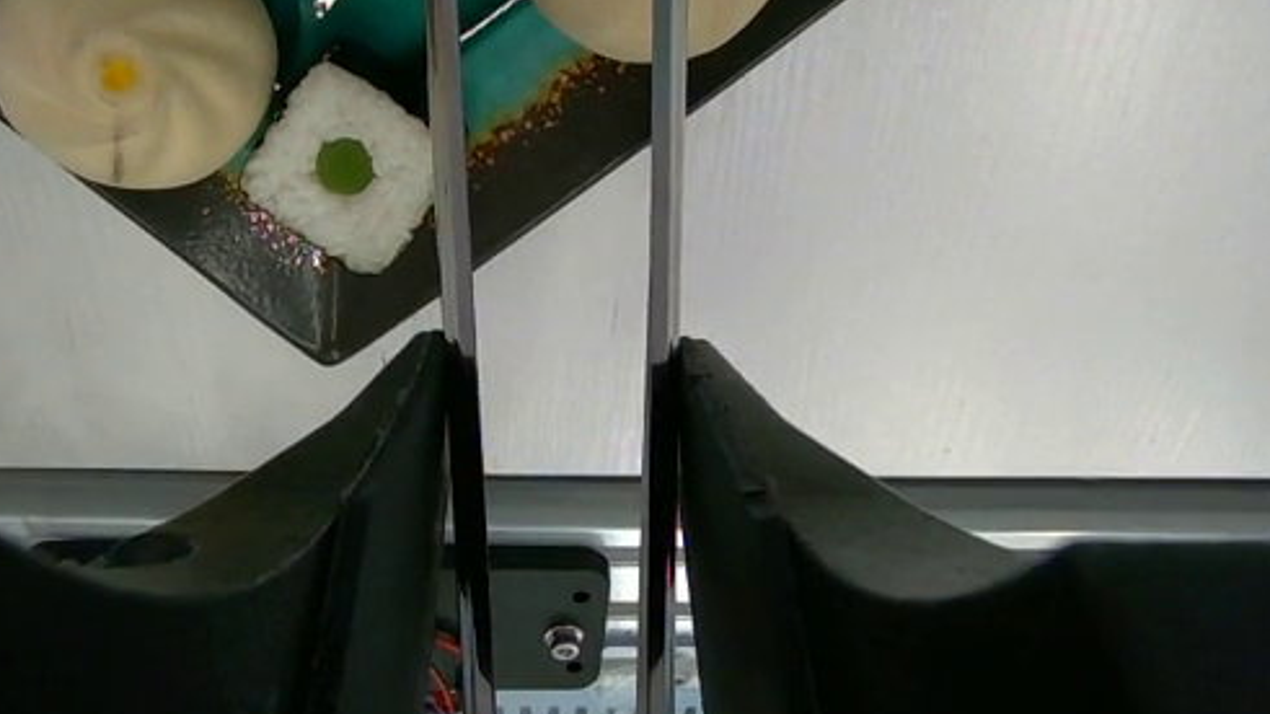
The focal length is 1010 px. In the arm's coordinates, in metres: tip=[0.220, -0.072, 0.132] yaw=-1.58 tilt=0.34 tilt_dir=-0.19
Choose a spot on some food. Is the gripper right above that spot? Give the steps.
Food: at (133, 60)
Where the gripper would land: (548, 76)
Offset right in the picture ≈ -0.084 m
Offset up in the picture ≈ 0.017 m
Picture right, in the arm's axes = (cos(yaw), sin(yaw)) = (cos(-1.58), sin(-1.58)) = (-0.009, -1.000)
Picture up, in the arm's axes = (-sin(yaw), cos(yaw)) = (1.000, -0.009)
Move = offset right × picture right + offset up × picture up = -0.084 × (-0.009, -1.000) + 0.017 × (1.000, -0.009) = (0.018, 0.084) m
Goal = tip + move = (0.220, -0.072) + (0.018, 0.084) = (0.238, 0.012) m
Distance to move = √(0.018² + 0.084²) = 0.086 m
Lined up (within 0.02 m)? 0.086 ≥ 0.02, so no
